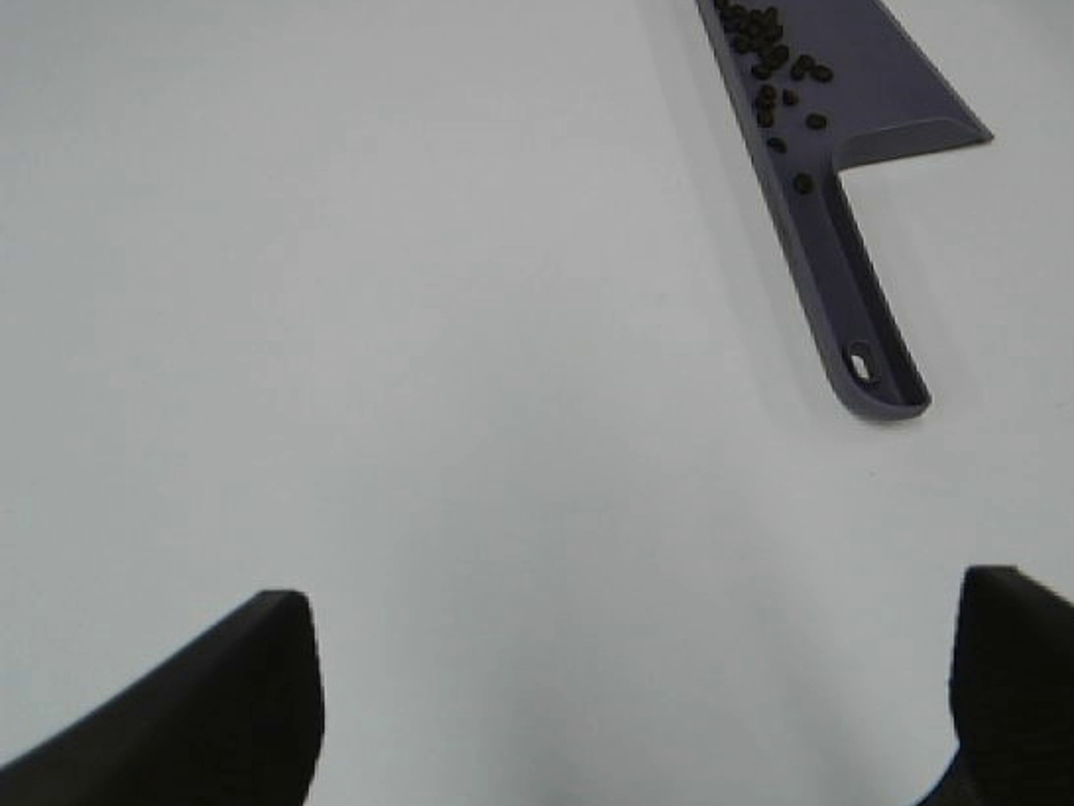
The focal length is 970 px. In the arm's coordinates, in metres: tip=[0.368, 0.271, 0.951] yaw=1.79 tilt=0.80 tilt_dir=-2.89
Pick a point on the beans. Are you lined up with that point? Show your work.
Beans: pixel (775, 54)
Spot straight below the gripper: (630, 776)
Error right in the picture ≈ 0.069 m
Error up in the picture ≈ 0.327 m
Picture right, in the arm's axes = (cos(yaw), sin(yaw)) = (cos(1.79), sin(1.79)) = (-0.217, 0.976)
Picture up, in the arm's axes = (-sin(yaw), cos(yaw)) = (-0.976, -0.217)
Move = error right × picture right + error up × picture up = 0.069 × (-0.217, 0.976) + 0.327 × (-0.976, -0.217) = (-0.334, -0.004) m
New position = tip + move = (0.368, 0.271) + (-0.334, -0.004) = (0.034, 0.267) m
Distance to move = √((-0.334)² + (-0.004)²) = 0.334 m
Lined up (within 0.02 m)? 0.334 ≥ 0.02, so no
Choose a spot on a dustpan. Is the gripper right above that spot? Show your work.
Dustpan: pixel (876, 101)
Spot straight below the gripper: (630, 776)
Error right in the picture ≈ 0.114 m
Error up in the picture ≈ 0.298 m
Picture right, in the arm's axes = (cos(yaw), sin(yaw)) = (cos(1.79), sin(1.79)) = (-0.217, 0.976)
Picture up, in the arm's axes = (-sin(yaw), cos(yaw)) = (-0.976, -0.217)
Move = error right × picture right + error up × picture up = 0.114 × (-0.217, 0.976) + 0.298 × (-0.976, -0.217) = (-0.316, 0.047) m
New position = tip + move = (0.368, 0.271) + (-0.316, 0.047) = (0.052, 0.318) m
Distance to move = √((-0.316)² + 0.047²) = 0.319 m
Lined up (within 0.02 m)? 0.319 ≥ 0.02, so no
